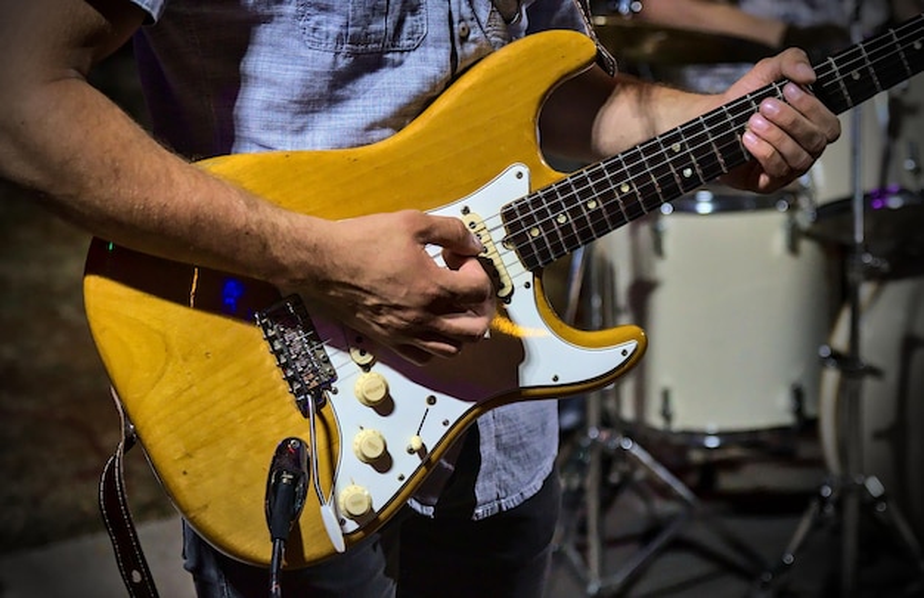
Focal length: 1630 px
### Estimate depth: the guitar bridge @ 297,352. [meters] Leave out the unit.
1.30

### From where this photo was taken, how far away is the electric guitar @ 356,387? [meters] Leave out the unit.
1.32

### What's the as-the-crow-flies distance from the electric guitar @ 356,387 to the spot at pixel 174,84? [meters] Leave out the unit.
0.28

### What's the distance to the spot at pixel 174,84 from the camera position? [meters] Leave out the unit.
1.32

### Depth reading at the spot at pixel 208,27? [meters] Leave out the unit.
1.29

